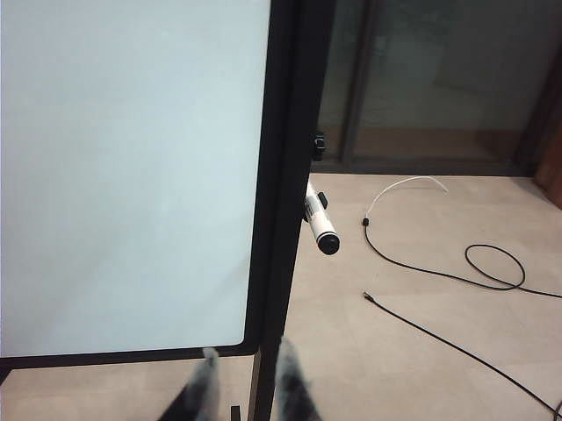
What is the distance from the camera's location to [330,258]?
1.560 meters

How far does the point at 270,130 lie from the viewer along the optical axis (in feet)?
0.895

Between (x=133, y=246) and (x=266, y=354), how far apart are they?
17.4 cm

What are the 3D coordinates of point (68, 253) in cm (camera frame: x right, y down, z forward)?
(-16.5, 3.3, 30.5)

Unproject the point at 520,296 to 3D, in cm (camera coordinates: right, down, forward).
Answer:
(86.8, 32.2, 148.8)

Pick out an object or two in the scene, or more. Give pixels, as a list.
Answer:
- white cable (397, 183)

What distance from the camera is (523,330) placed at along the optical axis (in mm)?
1339

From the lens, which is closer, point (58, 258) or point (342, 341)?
point (58, 258)

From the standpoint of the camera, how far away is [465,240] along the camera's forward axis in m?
1.765

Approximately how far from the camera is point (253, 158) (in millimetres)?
288

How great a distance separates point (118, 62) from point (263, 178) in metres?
0.119

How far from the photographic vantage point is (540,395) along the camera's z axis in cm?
112.8

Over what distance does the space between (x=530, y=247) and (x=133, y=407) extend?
1.686 m

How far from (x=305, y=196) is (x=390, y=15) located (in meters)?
1.756

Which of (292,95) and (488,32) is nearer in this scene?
(292,95)

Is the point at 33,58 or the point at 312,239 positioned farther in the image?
the point at 312,239

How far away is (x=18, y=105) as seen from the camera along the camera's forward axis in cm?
24.3

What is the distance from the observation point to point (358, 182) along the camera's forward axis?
7.000ft
